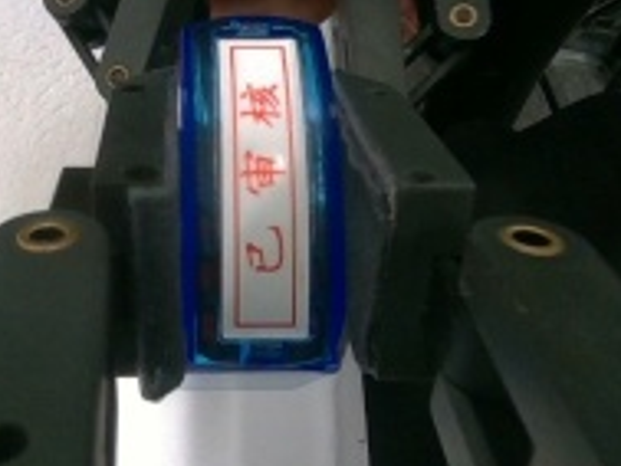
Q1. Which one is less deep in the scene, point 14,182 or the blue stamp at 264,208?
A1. the blue stamp at 264,208

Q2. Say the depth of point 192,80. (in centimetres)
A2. 10.6 centimetres

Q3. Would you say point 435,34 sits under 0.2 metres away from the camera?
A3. yes

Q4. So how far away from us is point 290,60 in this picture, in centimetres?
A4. 10.8 centimetres

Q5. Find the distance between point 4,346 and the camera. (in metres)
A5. 0.061 metres

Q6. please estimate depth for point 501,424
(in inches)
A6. 3.3 inches

